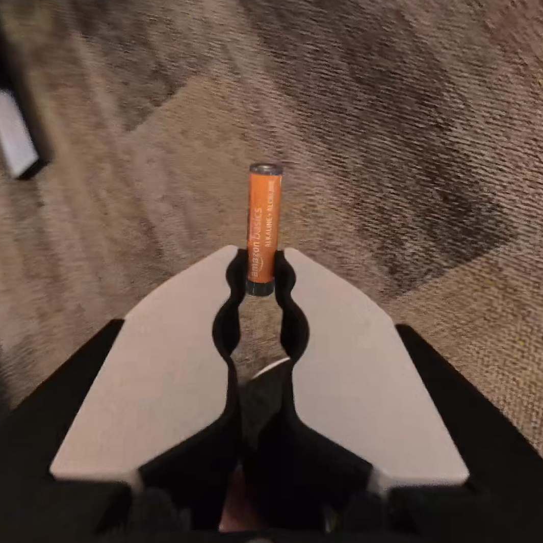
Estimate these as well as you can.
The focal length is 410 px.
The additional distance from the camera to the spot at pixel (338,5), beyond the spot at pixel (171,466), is 22.5 inches.
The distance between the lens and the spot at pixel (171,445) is 2.6 inches.
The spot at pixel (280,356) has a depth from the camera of 25.5 inches.
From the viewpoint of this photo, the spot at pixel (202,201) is 28.0 inches away.
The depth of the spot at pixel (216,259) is 4.6 inches.
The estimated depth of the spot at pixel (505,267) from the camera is 21.2 inches.
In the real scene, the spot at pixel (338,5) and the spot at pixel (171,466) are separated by 28.7 inches, point to point.
